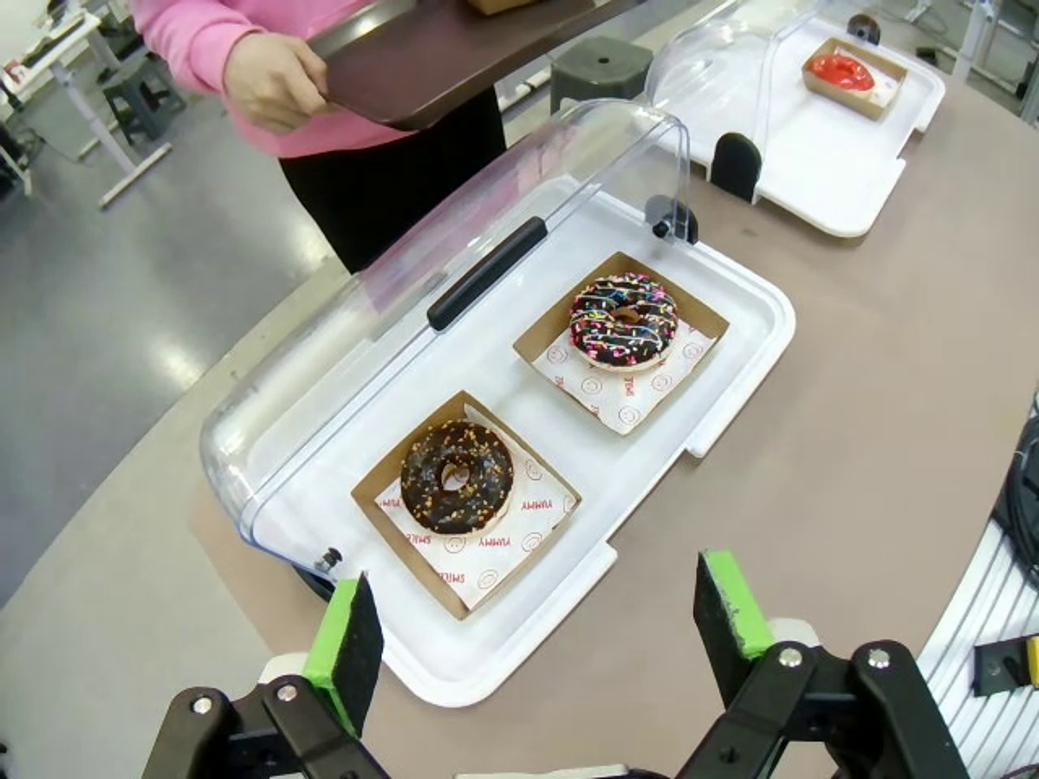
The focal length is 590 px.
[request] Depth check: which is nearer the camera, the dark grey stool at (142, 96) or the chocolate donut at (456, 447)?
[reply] Checking the dark grey stool at (142, 96) against the chocolate donut at (456, 447), the one with less depth is the chocolate donut.
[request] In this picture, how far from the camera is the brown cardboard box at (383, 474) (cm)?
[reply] The brown cardboard box at (383, 474) has a depth from the camera of 47.5 centimeters.
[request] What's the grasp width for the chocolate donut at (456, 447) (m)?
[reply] The width across the chocolate donut at (456, 447) works out to 0.090 meters.
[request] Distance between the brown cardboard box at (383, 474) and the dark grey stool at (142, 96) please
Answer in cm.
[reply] The real-world distance between the brown cardboard box at (383, 474) and the dark grey stool at (142, 96) is approximately 326.6 centimeters.
